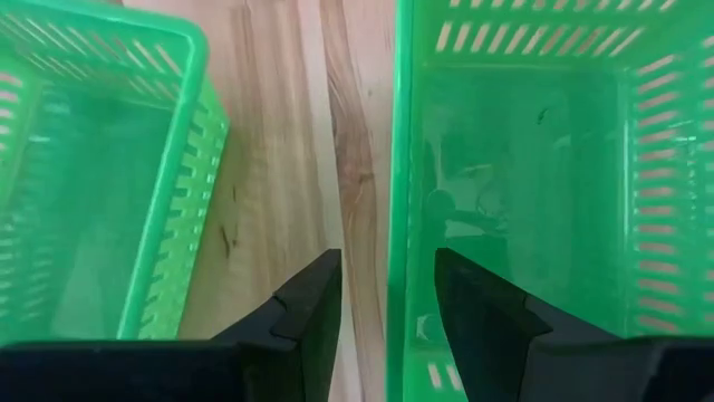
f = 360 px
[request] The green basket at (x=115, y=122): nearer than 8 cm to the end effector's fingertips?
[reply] no
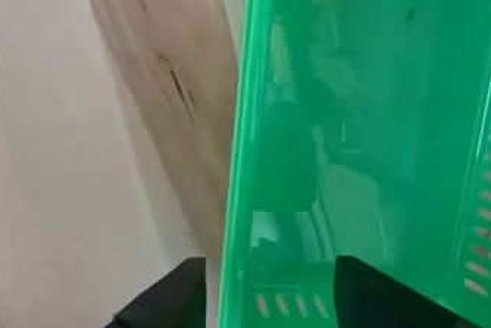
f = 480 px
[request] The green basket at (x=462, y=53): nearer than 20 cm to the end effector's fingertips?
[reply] yes
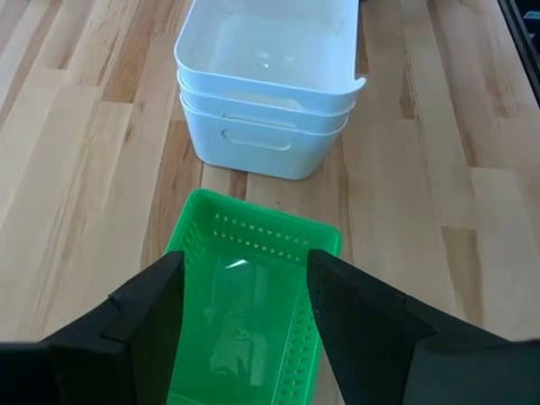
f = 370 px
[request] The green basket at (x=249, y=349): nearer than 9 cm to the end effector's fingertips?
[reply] no
